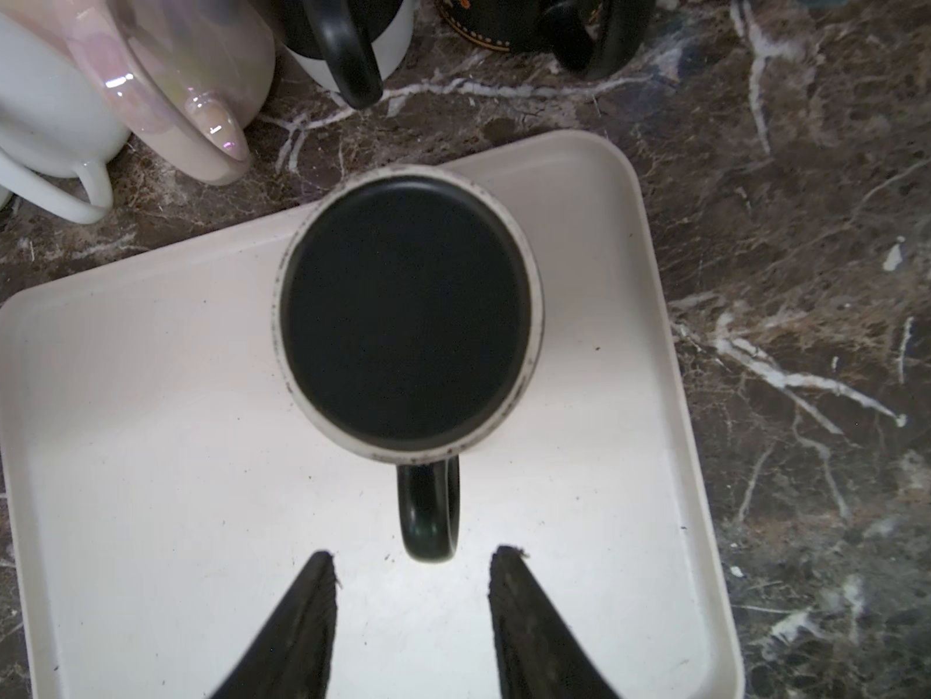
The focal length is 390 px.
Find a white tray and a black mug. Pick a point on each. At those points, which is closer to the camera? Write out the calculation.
White tray: at (159, 424), depth ≈ 23.3 cm
Black mug: at (407, 309), depth ≈ 11.1 cm
Depths: 11.1 < 23.3
Closer: black mug
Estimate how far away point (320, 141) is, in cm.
22.2
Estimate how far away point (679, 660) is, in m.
0.182
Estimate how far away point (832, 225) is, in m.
0.177
